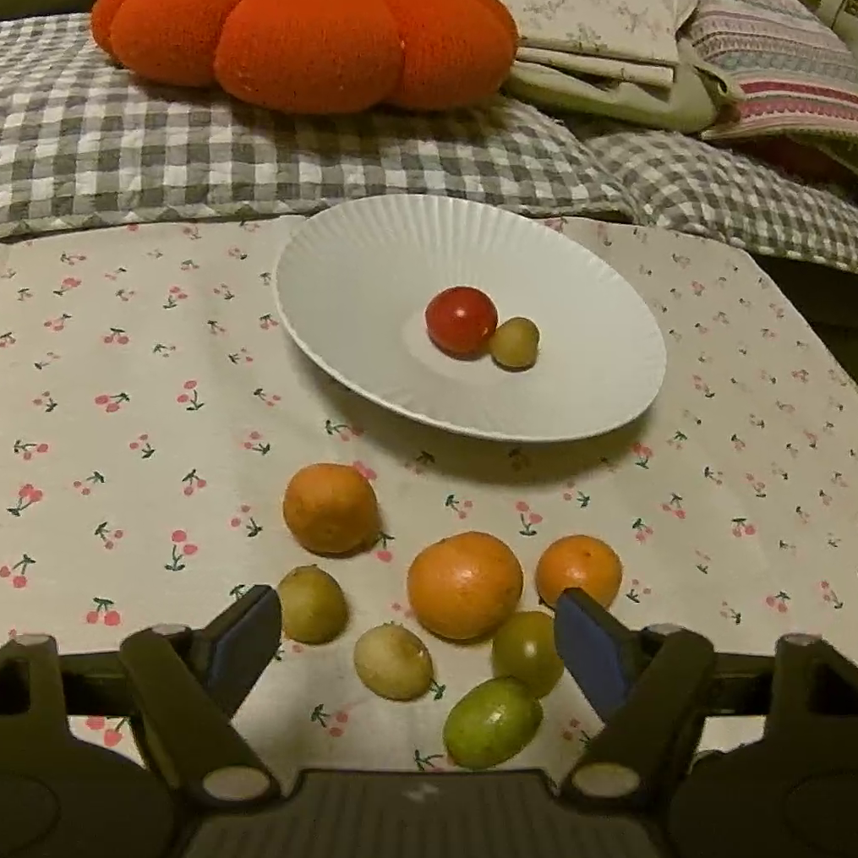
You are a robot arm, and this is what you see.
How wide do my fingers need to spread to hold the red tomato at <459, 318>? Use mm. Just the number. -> 37
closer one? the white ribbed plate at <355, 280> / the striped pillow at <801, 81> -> white ribbed plate
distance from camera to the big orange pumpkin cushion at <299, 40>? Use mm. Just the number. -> 339
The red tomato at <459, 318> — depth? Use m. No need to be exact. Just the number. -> 0.32
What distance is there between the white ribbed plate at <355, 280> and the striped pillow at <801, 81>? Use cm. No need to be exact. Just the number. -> 64
